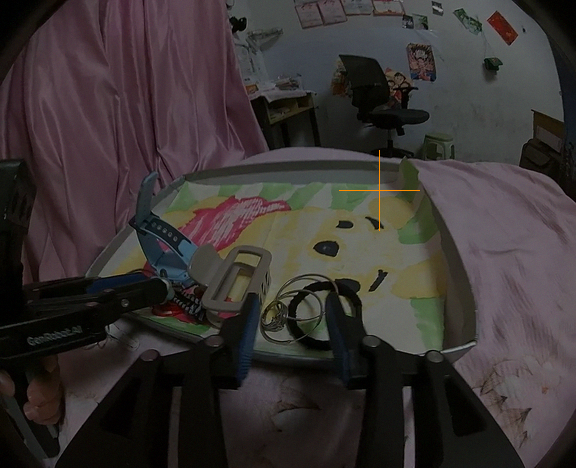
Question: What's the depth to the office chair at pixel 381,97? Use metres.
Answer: Somewhere near 1.334 m.

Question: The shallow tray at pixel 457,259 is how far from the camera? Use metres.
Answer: Close to 0.127 m.

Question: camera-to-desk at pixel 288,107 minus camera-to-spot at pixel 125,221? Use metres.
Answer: Just about 0.770 m.

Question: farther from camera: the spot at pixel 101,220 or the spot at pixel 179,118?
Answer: The farther one is the spot at pixel 179,118.

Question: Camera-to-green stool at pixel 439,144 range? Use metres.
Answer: The green stool at pixel 439,144 sits about 1.359 m away.

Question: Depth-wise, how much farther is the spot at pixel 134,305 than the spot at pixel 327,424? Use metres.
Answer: About 0.025 m.

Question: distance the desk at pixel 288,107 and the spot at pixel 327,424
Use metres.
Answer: It comes to 1.463 m.

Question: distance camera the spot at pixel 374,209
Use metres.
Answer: Its depth is about 0.233 m.

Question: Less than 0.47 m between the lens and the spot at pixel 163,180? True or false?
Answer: False.

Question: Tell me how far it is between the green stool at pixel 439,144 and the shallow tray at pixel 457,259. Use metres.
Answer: 1.833 m or so.

